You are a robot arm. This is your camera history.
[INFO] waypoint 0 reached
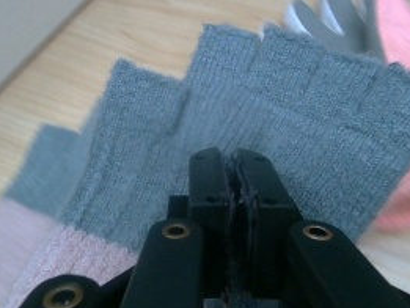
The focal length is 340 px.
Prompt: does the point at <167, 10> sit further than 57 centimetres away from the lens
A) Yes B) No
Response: B) No

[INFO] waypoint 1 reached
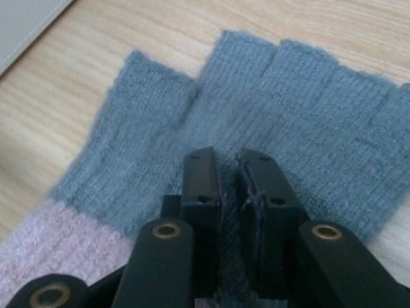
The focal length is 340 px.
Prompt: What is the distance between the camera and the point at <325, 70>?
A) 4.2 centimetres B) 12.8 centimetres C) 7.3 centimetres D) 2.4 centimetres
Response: B) 12.8 centimetres

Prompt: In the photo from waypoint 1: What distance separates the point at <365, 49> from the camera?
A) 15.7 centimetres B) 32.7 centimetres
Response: A) 15.7 centimetres

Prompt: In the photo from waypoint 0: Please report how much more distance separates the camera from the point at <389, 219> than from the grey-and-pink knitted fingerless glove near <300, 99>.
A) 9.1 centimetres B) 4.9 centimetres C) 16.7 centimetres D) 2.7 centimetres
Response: A) 9.1 centimetres

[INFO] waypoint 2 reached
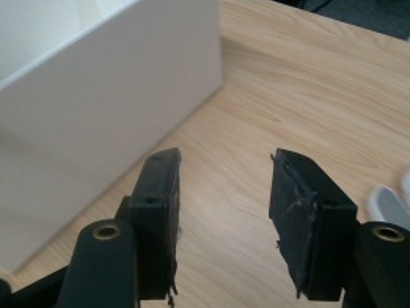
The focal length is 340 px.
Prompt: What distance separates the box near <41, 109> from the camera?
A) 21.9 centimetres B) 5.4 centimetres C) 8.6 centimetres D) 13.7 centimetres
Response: A) 21.9 centimetres

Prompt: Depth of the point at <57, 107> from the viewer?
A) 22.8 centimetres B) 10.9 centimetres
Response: A) 22.8 centimetres

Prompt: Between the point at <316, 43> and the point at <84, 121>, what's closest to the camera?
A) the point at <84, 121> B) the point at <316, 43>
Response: A) the point at <84, 121>

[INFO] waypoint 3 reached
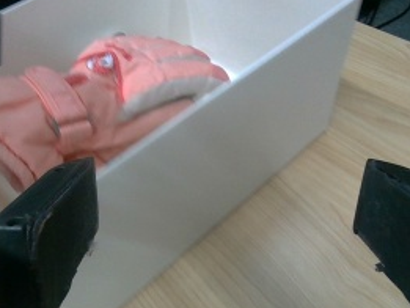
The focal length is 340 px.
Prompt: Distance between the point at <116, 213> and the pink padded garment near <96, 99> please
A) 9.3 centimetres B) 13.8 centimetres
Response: A) 9.3 centimetres

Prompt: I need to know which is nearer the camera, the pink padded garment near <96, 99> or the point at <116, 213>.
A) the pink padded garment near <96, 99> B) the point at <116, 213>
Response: B) the point at <116, 213>

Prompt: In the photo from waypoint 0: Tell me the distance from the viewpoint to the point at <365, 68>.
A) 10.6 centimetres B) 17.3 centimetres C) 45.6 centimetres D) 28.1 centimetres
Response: A) 10.6 centimetres

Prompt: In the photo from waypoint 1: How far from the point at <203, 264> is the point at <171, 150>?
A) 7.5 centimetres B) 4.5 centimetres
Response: B) 4.5 centimetres

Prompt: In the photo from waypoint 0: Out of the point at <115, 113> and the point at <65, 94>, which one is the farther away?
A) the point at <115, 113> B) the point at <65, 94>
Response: B) the point at <65, 94>

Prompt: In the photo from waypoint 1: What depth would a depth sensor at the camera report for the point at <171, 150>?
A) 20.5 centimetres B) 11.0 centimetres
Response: B) 11.0 centimetres

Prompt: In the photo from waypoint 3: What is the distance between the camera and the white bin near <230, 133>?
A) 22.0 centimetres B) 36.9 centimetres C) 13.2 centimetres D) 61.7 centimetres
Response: A) 22.0 centimetres

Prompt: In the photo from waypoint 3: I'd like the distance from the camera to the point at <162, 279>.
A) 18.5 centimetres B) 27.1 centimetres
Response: B) 27.1 centimetres

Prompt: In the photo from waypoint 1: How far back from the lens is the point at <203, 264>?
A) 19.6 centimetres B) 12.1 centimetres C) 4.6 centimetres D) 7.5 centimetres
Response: D) 7.5 centimetres

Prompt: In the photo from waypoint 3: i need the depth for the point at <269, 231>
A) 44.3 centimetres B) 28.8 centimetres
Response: B) 28.8 centimetres

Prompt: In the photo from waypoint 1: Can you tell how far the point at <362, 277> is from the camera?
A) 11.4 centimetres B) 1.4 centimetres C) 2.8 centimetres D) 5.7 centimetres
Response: D) 5.7 centimetres

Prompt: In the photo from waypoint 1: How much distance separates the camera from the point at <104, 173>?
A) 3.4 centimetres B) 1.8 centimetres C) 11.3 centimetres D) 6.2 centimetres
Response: C) 11.3 centimetres

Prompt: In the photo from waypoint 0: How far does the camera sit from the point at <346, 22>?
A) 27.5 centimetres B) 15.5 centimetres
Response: A) 27.5 centimetres

